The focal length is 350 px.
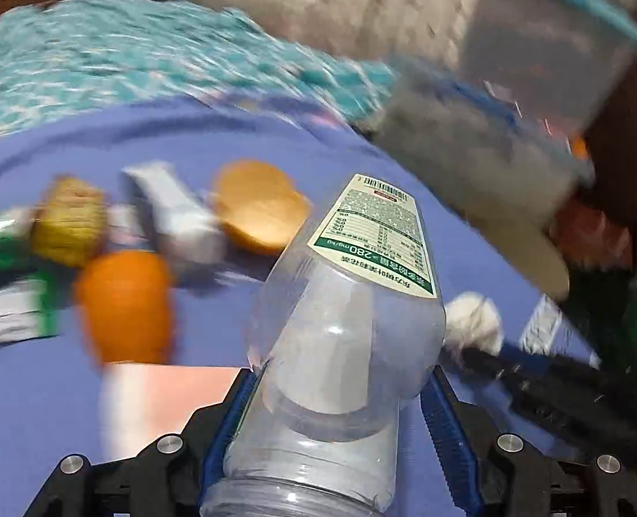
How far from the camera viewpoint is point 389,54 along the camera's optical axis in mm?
1255

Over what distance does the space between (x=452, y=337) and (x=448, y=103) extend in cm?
51.1

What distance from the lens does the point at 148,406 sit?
14.7cm

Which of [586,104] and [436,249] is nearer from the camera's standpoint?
[436,249]

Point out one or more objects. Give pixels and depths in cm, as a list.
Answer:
- silver wrapper [178, 216]: 25.2 cm

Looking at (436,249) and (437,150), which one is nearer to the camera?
(436,249)

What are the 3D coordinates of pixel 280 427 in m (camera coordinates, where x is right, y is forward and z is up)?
(-0.011, 0.090, -0.047)

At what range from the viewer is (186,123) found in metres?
0.494

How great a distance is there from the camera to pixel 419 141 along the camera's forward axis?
66.5cm

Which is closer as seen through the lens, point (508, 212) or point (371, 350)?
point (371, 350)

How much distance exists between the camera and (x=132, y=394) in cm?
14.8

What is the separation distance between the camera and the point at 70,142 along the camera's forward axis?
392mm

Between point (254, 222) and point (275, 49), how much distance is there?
42.35 inches

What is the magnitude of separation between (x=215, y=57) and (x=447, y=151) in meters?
0.811

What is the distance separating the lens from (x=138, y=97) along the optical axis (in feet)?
1.974

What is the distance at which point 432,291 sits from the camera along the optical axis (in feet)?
0.389

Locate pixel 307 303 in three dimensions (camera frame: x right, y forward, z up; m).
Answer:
(-0.003, 0.109, -0.014)

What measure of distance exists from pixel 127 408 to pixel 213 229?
148 millimetres
